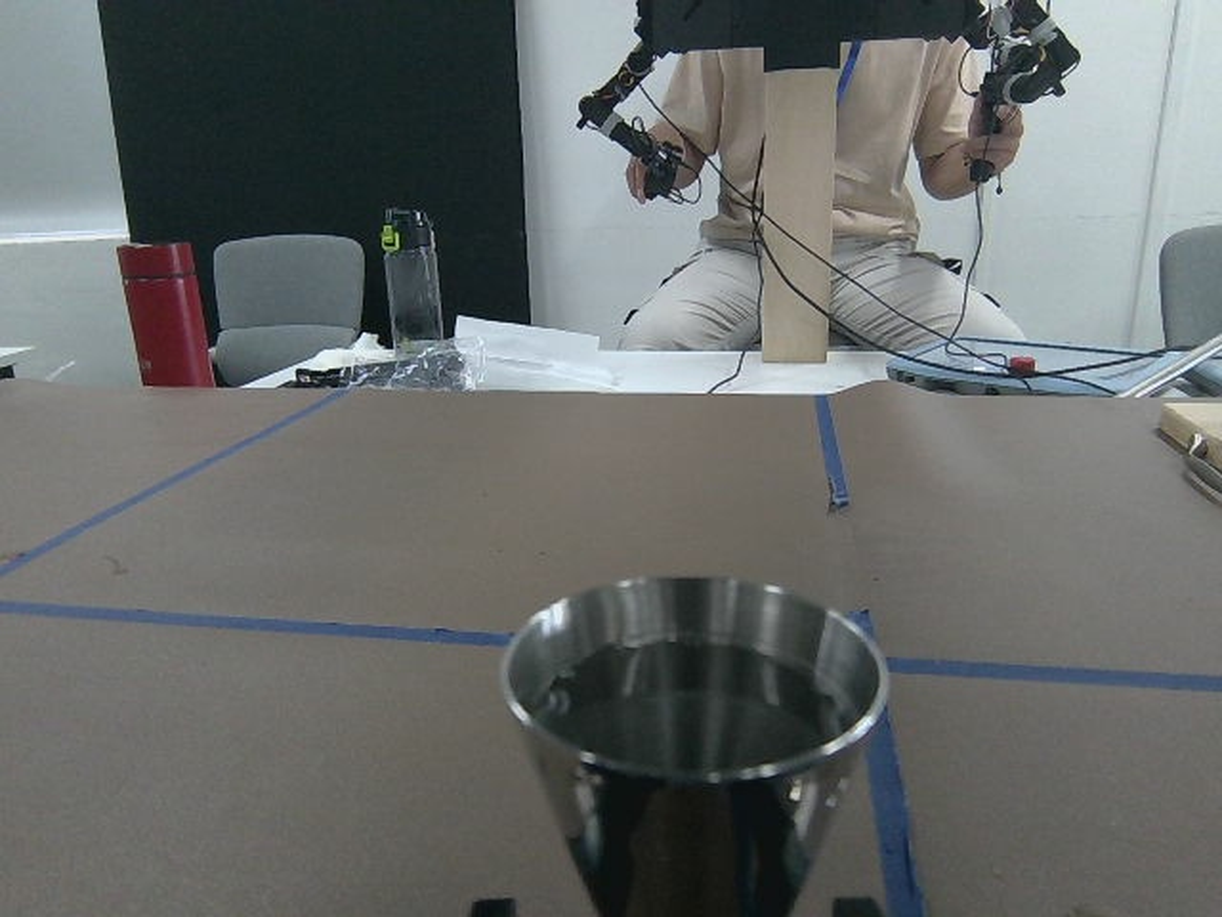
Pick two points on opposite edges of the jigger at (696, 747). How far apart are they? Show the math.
True size ≈ 4.4 cm
Edge pixels: (527, 747), (860, 747)
Size in pixels = 860 - 527 = 333 px
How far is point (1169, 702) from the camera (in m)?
0.297
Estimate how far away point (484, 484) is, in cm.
52.7
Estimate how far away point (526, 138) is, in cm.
250.9
